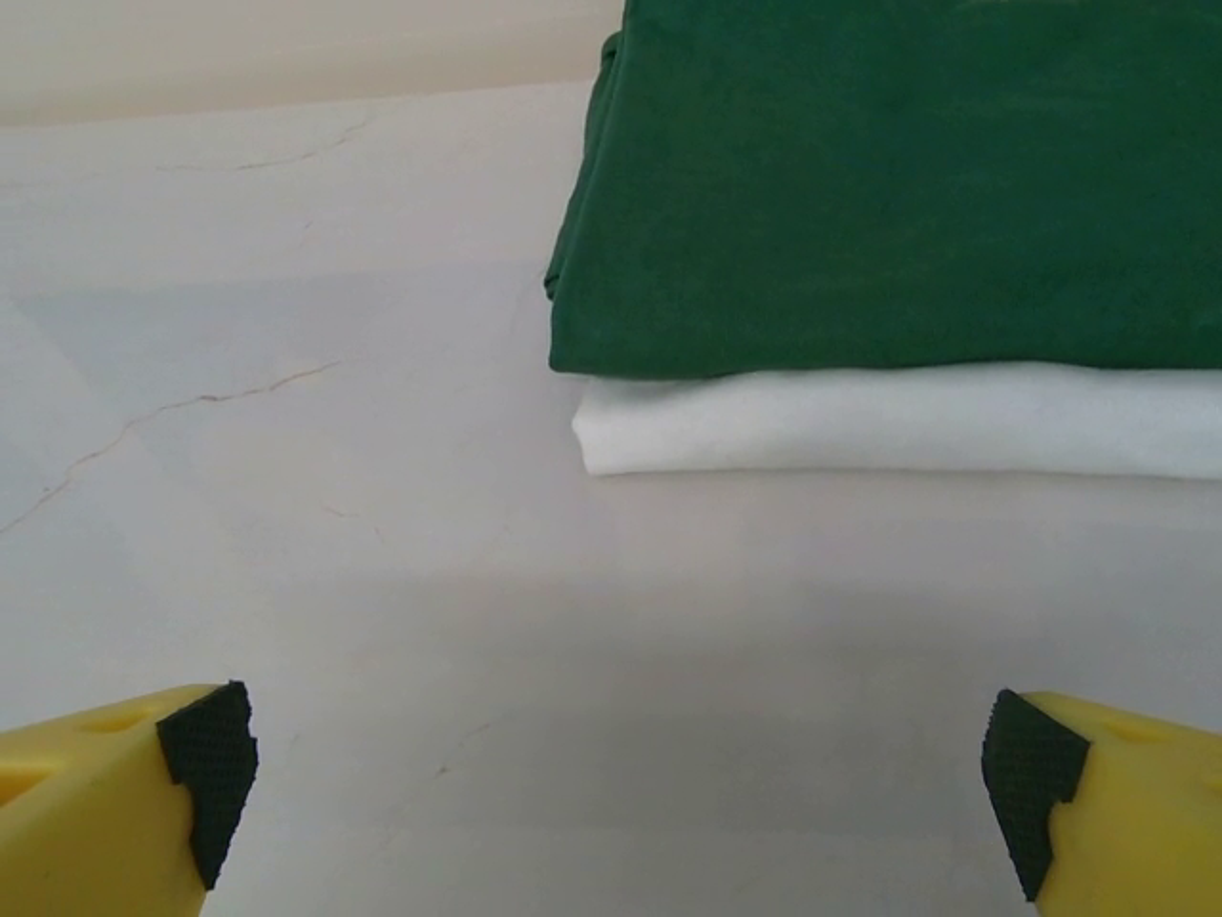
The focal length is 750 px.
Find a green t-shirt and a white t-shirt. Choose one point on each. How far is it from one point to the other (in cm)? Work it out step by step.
Green t-shirt: at (898, 191), depth ≈ 24.2 cm
White t-shirt: at (898, 421), depth ≈ 20.1 cm
Offset across the image ≈ 7.8 cm
Depth offset = 24.2 - 20.1 = 4.1 cm
Total distance = √(offset across the image² + depth offset²) = √(7.8² + 4.1²) = 8.8 cm
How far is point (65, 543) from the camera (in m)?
0.221
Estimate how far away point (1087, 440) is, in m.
0.195
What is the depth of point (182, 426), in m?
0.249
